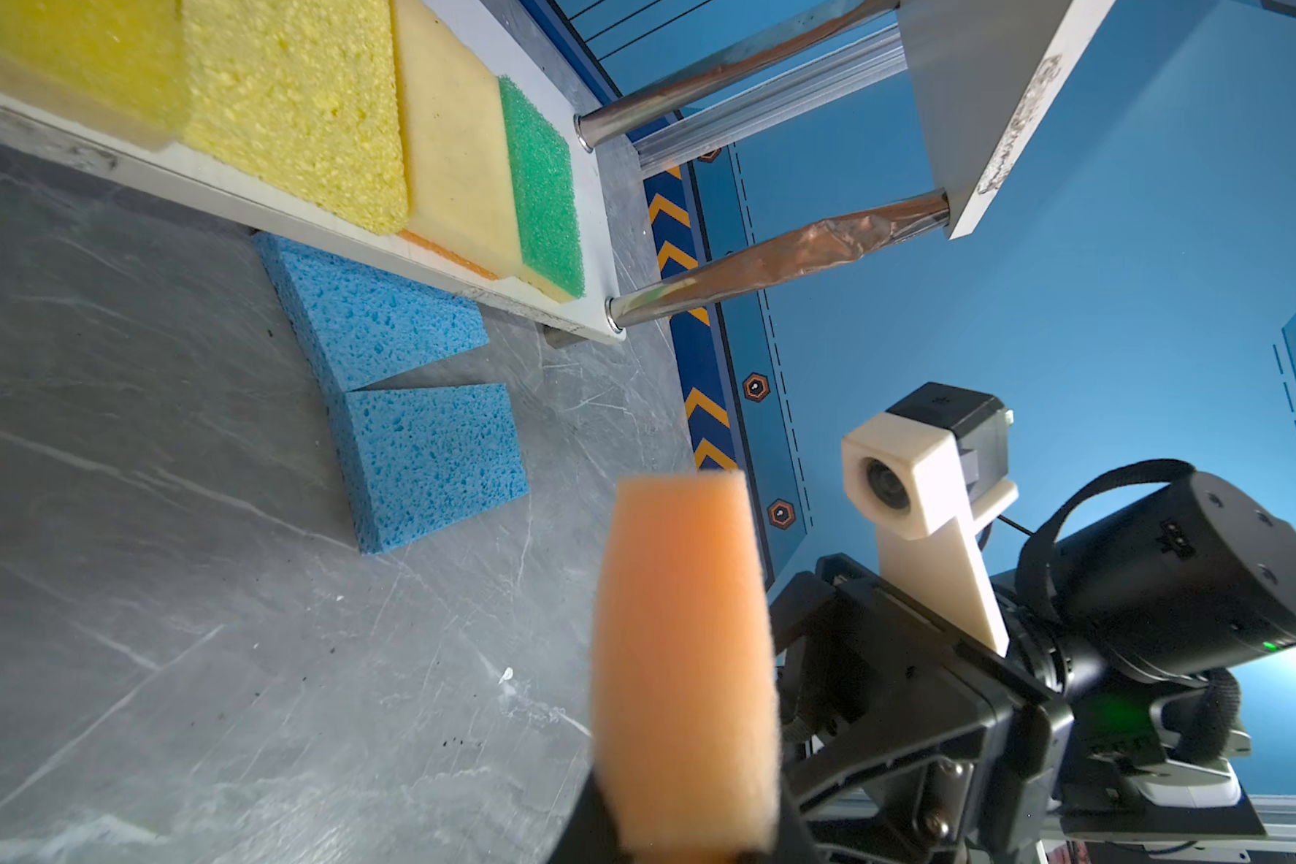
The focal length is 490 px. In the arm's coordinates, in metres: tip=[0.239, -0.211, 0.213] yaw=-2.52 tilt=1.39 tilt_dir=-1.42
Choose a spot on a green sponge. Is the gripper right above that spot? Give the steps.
Green sponge: at (542, 177)
Going straight down, the gripper lands at: (87, 740)
Gap right in the image ≈ 0.036 m
Gap up in the image ≈ 0.292 m
Image right, in the arm's axes = (cos(yaw), sin(yaw)) = (cos(-2.52), sin(-2.52)) = (-0.813, -0.582)
Image up, in the arm's axes = (-sin(yaw), cos(yaw)) = (0.582, -0.813)
Move = gap right × image right + gap up × image up = 0.036 × (-0.813, -0.582) + 0.292 × (0.582, -0.813) = (0.141, -0.258) m
New position = tip + move = (0.239, -0.211) + (0.141, -0.258) = (0.380, -0.469) m
Length of the move = √(0.141² + (-0.258)²) = 0.294 m
Lined up (within 0.02 m)? 0.294 ≥ 0.02, so no
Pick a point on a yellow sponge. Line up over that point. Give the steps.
Yellow sponge: at (294, 107)
Going straight down, the gripper lands at: (87, 740)
Gap right in the image ≈ -0.071 m, ignoring height (the point only appears right of the landing spot because of the viewpoint)
Gap up in the image ≈ 0.174 m
Image right, in the arm's axes = (cos(yaw), sin(yaw)) = (cos(-2.52), sin(-2.52)) = (-0.813, -0.582)
Image up, in the arm's axes = (-sin(yaw), cos(yaw)) = (0.582, -0.813)
Move = gap right × image right + gap up × image up = -0.071 × (-0.813, -0.582) + 0.174 × (0.582, -0.813) = (0.159, -0.100) m
New position = tip + move = (0.239, -0.211) + (0.159, -0.100) = (0.398, -0.311) m
Length of the move = √(0.159² + (-0.100)²) = 0.188 m
Lined up before the move (within 0.02 m)? 0.188 ≥ 0.02, so no
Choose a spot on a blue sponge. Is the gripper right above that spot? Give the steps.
Blue sponge: at (426, 445)
Going straight down, the gripper lands at: (87, 740)
Gap right in the image ≈ 0.068 m
Gap up in the image ≈ 0.137 m
Image right, in the arm's axes = (cos(yaw), sin(yaw)) = (cos(-2.52), sin(-2.52)) = (-0.813, -0.582)
Image up, in the arm's axes = (-sin(yaw), cos(yaw)) = (0.582, -0.813)
Move = gap right × image right + gap up × image up = 0.068 × (-0.813, -0.582) + 0.137 × (0.582, -0.813) = (0.024, -0.151) m
New position = tip + move = (0.239, -0.211) + (0.024, -0.151) = (0.263, -0.362) m
Length of the move = √(0.024² + (-0.151)²) = 0.153 m
Lined up (within 0.02 m)? 0.153 ≥ 0.02, so no
